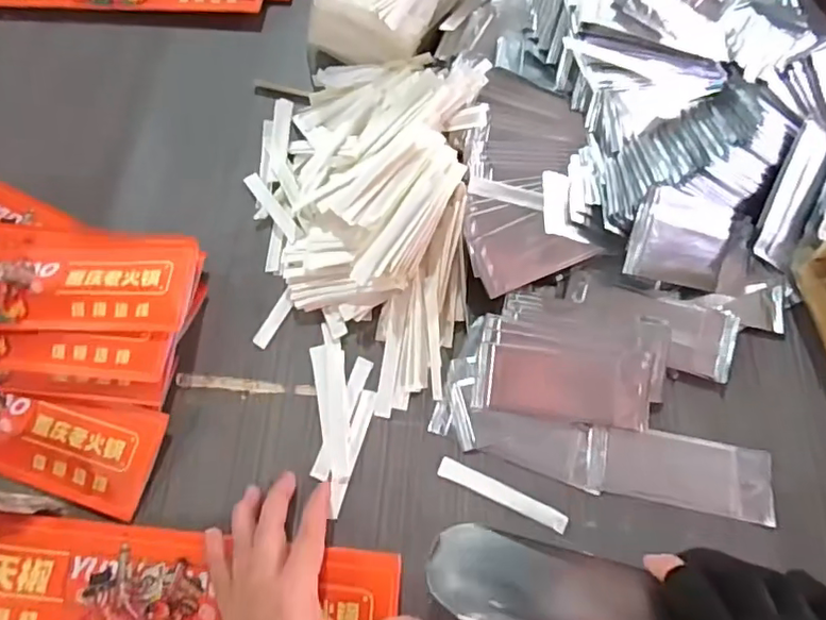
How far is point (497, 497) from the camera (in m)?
0.416
